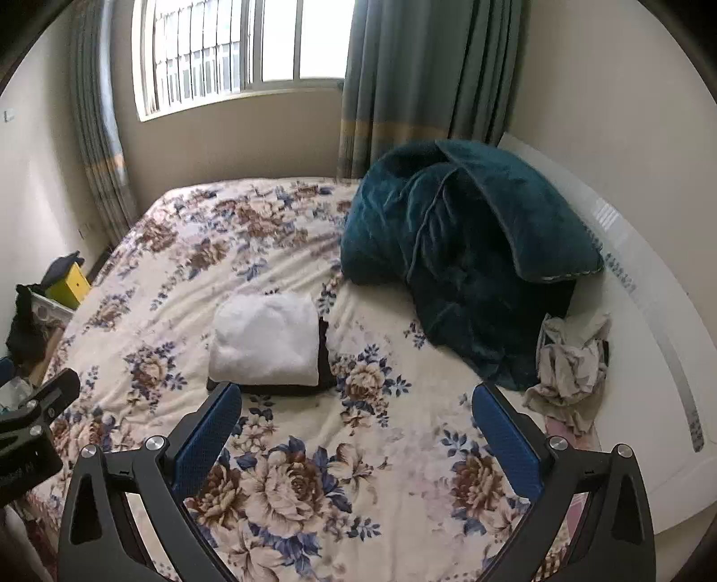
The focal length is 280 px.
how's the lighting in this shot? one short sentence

Daylight comes in through the window, which is overexposed, while the rest of the room is dimmer.

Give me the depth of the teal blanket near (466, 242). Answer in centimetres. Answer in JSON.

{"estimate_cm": 70.5}

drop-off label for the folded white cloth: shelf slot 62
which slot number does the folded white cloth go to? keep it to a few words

Shelf slot 62

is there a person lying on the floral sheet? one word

No

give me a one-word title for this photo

Bedroom

